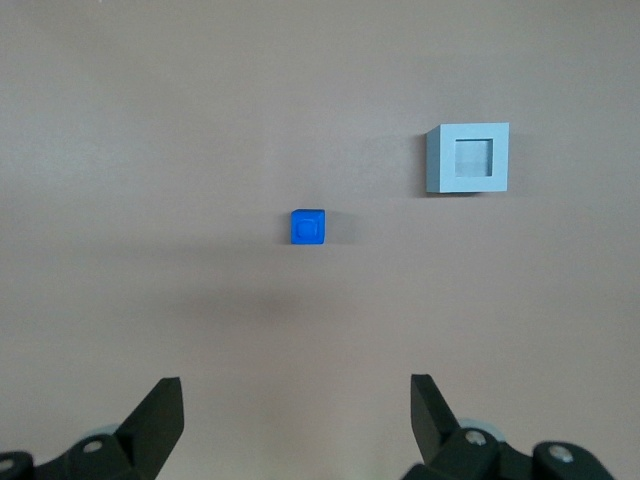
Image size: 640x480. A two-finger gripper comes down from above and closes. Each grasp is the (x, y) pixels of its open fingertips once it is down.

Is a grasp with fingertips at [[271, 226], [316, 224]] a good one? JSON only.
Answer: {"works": false, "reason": "finger_hits_object"}

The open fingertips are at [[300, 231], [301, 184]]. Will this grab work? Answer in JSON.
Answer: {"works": false, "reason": "finger_hits_object"}

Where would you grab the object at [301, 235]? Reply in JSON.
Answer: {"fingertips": [[287, 227], [330, 226]]}

